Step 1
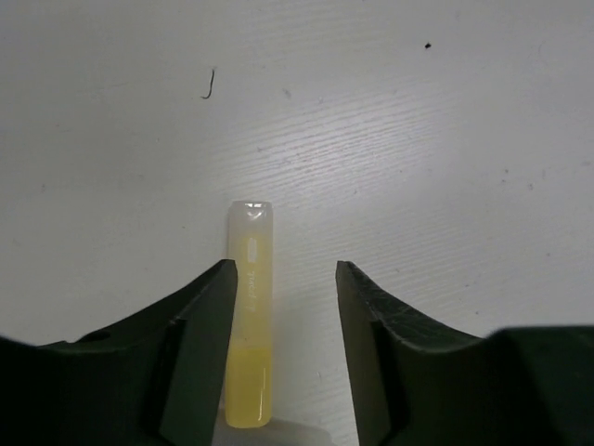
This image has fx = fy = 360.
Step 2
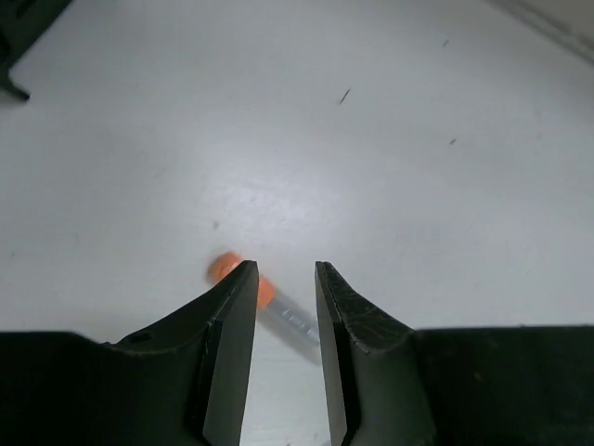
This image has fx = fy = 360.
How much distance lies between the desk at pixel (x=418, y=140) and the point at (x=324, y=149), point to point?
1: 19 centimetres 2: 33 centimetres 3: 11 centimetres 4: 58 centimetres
3
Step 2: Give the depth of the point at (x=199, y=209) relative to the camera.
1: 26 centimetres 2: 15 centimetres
1
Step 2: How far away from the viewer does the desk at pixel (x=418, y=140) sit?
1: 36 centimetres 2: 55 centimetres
1
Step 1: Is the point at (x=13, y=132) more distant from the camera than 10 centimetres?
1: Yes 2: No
1
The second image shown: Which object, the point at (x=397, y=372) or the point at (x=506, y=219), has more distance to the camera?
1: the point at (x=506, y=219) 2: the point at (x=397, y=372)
1
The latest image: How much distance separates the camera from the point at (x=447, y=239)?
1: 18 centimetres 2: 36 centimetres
2
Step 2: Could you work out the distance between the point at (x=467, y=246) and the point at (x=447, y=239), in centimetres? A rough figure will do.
3 centimetres
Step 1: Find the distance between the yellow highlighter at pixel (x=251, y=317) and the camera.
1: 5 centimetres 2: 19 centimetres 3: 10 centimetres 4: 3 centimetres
2
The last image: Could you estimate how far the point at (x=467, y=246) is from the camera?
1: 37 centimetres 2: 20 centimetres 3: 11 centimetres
1
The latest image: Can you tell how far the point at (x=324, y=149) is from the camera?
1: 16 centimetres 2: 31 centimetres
2
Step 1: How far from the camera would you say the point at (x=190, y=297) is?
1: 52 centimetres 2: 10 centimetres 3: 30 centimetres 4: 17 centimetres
2
